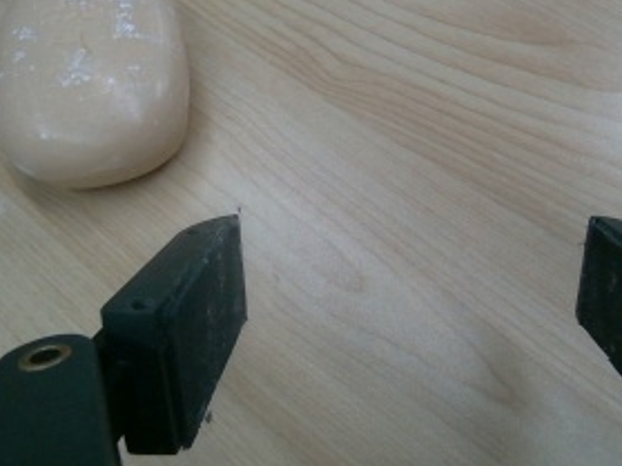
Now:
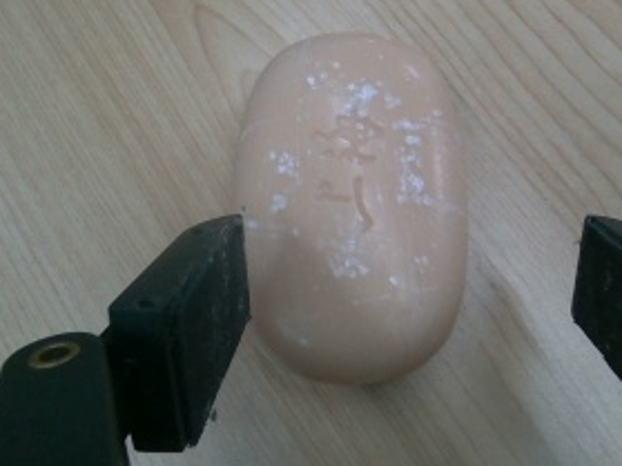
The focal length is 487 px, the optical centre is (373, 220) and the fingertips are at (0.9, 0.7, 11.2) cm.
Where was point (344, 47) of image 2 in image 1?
out of view
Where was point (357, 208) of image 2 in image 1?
[80, 45]
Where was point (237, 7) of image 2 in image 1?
out of view
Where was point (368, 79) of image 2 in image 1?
out of view
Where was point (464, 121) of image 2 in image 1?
[200, 26]
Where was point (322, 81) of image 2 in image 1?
out of view
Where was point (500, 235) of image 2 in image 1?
[230, 84]
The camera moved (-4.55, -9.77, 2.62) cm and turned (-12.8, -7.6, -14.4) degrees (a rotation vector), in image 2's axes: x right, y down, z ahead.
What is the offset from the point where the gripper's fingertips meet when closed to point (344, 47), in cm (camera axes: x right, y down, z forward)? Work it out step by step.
Same point in image 1: out of view, so can't triangulate
Estimated depth ≈ 12.3 cm
Right of the camera = (x − centre x) × depth / focal length = (344 − 373) × 12.3 / 487 = -0.7 cm
Down from the camera = (y − centre y) × depth / focal length = (47 − 220) × 12.3 / 487 = -4.4 cm
Offset = (right, down, depth) − fingertips = (-0.7, -4.4, 12.3) − (0.9, 0.7, 11.2) = (-1.6, -5.1, 1.1) cm
Would closing now pinch that exact spot? no
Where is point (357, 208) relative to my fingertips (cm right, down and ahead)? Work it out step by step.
Same point in image 1: (80, 45)
Lens distortion: small
Corrected for the turn = (80, 45) rotated by (12.8, 7.6, 14.4) degrees = (199, -140)
Disparity in y = -140 − 208 = -348 px
Pixels from centre = -140 − 220 = -360 px
Depth = (focal length × move down − pixels from centre × move ahead) / disparity = (487 × (-9.77) − (-360) × 2.62) / (-348) = (-4757.99 − (-943.2)) / (-348) = -3814.79 / (-348) = 11.0 cm
Right of the camera = (x − centre x) × depth / focal length = (357 − 373) × 11.0 / 487 = -0.4 cm
Down from the camera = (y − centre y) × depth / focal length = (208 − 220) × 11.0 / 487 = -0.3 cm
Offset = (right, down, depth) − fingertips = (-0.4, -0.3, 11.0) − (0.9, 0.7, 11.2) = (-1.3, -1.0, -0.2) cm
Would closing now pinch that exact spot? yes
